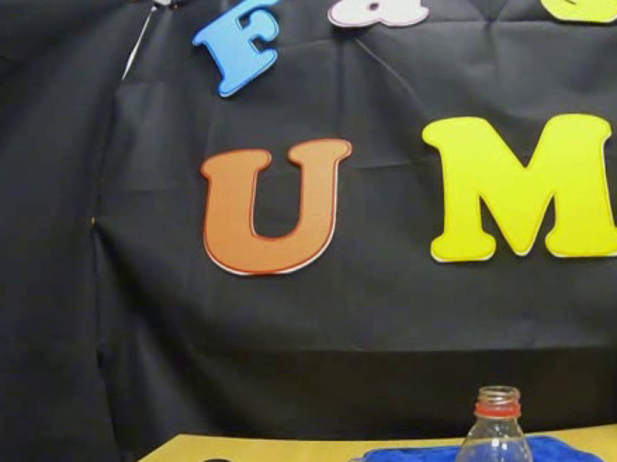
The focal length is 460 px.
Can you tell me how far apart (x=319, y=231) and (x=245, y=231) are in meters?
0.142

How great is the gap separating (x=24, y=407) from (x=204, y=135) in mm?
693

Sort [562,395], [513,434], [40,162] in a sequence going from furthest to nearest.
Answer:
[40,162] > [562,395] > [513,434]

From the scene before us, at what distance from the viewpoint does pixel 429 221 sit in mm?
721

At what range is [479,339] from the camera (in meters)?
0.640

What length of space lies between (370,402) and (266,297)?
0.894 ft

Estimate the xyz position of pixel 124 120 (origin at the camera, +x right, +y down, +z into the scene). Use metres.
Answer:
(-0.427, -0.308, 0.960)

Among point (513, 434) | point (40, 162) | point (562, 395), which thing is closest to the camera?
point (513, 434)

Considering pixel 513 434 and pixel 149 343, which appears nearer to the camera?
pixel 513 434

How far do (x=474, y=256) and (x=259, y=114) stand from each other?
537 mm

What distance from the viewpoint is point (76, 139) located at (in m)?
0.862

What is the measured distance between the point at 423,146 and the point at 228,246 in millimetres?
402

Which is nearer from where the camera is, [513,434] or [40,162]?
[513,434]

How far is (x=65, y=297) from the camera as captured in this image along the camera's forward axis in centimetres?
77.1

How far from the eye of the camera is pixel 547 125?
69.3 centimetres

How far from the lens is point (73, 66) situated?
0.871 metres

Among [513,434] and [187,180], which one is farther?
[187,180]

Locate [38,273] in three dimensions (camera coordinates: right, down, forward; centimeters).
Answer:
(-50.7, 5.6, 73.3)

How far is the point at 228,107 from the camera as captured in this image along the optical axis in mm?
940

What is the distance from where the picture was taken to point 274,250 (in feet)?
2.610

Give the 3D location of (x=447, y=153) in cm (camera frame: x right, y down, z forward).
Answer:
(22.9, -15.7, 73.6)

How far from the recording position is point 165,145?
0.926 m

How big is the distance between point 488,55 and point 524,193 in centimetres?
33.5
